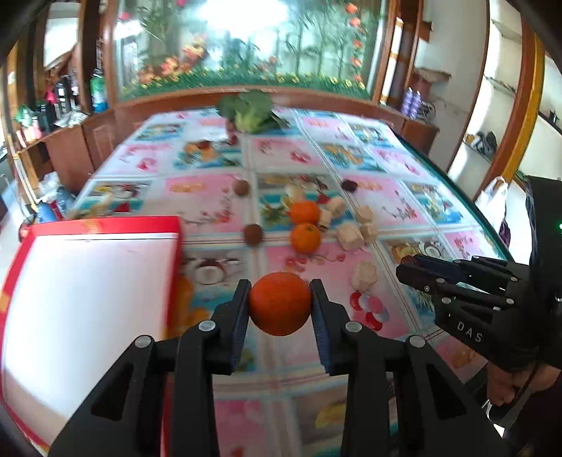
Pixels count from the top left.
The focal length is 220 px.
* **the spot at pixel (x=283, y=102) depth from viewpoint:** 115.3 cm
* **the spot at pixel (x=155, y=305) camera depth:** 15.5 cm
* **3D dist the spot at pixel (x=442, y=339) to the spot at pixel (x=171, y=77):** 150.9 cm
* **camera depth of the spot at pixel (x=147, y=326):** 14.0 cm
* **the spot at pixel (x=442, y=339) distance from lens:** 15.4 cm
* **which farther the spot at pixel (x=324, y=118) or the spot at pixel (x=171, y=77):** the spot at pixel (x=171, y=77)
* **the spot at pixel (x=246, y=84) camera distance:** 107.7 cm
